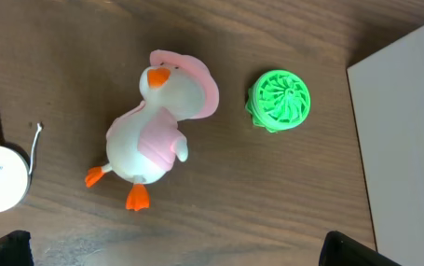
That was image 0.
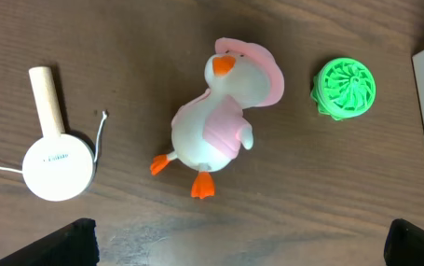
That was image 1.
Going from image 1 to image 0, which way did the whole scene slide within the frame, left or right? left
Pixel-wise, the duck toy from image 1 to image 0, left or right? left
